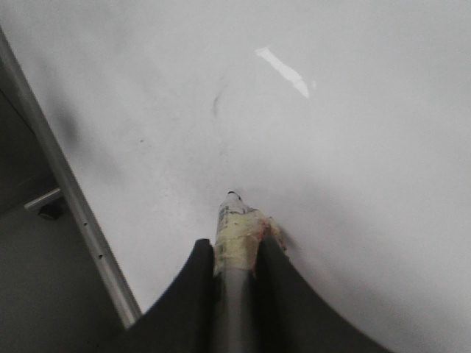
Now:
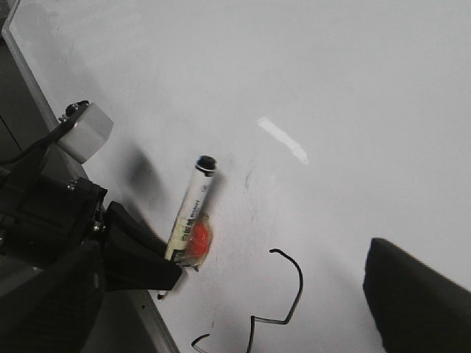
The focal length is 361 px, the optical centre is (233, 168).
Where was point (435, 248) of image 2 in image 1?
[452, 189]
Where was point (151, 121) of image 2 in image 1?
[104, 37]
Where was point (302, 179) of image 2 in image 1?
[280, 101]
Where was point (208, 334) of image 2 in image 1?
hidden
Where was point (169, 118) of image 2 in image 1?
[123, 32]
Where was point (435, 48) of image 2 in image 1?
out of view
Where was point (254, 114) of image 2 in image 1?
[222, 18]
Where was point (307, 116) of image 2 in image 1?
[290, 15]
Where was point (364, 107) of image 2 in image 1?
out of view
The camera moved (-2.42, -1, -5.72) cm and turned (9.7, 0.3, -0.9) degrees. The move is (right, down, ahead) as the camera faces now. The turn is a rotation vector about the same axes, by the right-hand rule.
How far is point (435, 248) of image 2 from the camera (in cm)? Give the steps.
Match in image 1: (452, 189)
Lens distortion: small
With the camera's turn undone = (452, 189) rotated by (-9.7, -0.3, 0.9) degrees = (454, 255)
Disparity in x = 454 − 435 = 19 px
Pixels from centre = 454 − 233 = 221 px
Depth = (focal length × move right − pixels from centre × move ahead) ÷ disparity = (361 × (-2.42) − 221 × (-5.72)) ÷ 19 = (-873.62 − (-1264.12)) ÷ 19 = 390.5 ÷ 19 = 20.6 cm
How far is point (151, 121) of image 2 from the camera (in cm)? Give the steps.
Match in image 1: (104, 37)
Lens distortion: small
With the camera's turn undone = (104, 37) rotated by (-9.7, -0.3, 0.9) degrees = (109, 101)
Disparity in x = 109 − 151 = -42 px
Pixels from centre = 109 − 233 = -124 px
Depth = (focal length × move right − pixels from centre × move ahead) ÷ disparity = (361 × (-2.42) − (-124) × (-5.72)) ÷ (-42) = (-873.62 − 709.28) ÷ (-42) = -1582.9 ÷ (-42) = 37.7 cm
